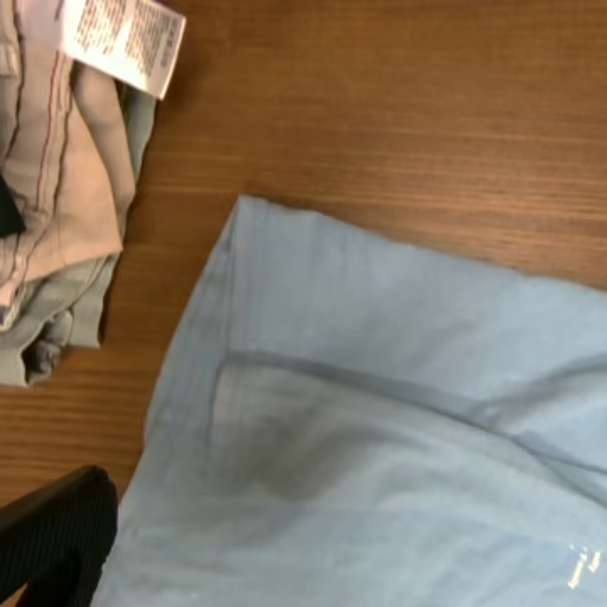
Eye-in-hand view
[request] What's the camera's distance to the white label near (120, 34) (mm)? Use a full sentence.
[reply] The distance between the lens and the white label near (120, 34) is 234 millimeters.
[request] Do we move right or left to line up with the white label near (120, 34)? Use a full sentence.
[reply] With respect to the fingers, the white label near (120, 34) is located on the left.
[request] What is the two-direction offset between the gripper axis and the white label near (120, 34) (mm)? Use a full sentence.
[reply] In the gripper frame, pointing the fingers straight at the white label near (120, 34) calls for a shift of 111 millimeters left and 74 millimeters up.
